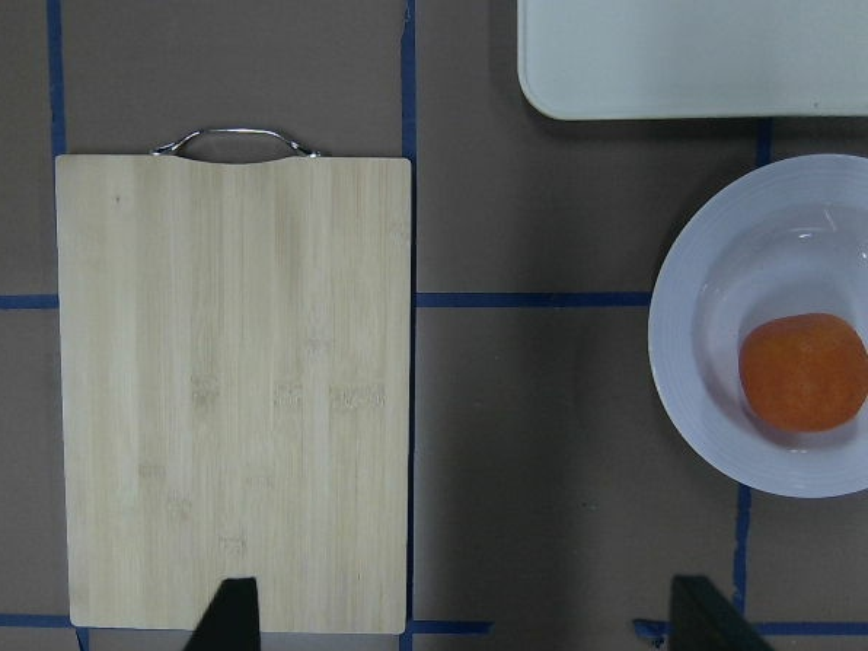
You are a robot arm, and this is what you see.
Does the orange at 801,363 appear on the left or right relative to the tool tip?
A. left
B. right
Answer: B. right
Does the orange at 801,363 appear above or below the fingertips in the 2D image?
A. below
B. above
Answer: B. above
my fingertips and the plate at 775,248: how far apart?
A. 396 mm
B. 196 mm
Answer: A. 396 mm
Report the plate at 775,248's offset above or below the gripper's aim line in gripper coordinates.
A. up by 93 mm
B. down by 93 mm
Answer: A. up by 93 mm
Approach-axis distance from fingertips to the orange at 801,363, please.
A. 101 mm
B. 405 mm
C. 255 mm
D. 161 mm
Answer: C. 255 mm
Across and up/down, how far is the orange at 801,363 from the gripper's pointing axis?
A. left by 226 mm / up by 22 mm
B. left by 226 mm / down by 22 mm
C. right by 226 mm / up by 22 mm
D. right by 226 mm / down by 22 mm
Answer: C. right by 226 mm / up by 22 mm
